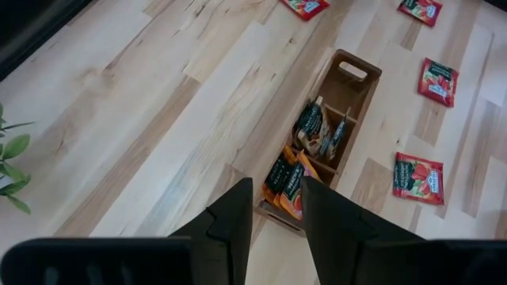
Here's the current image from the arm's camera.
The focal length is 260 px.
Input: Does the red sachet located at 417,185 come before or after the image centre in a left-to-right scan?
Output: after
Input: Is it false that the wooden tray located at 345,89 sits left of the photo's centre?
Output: yes
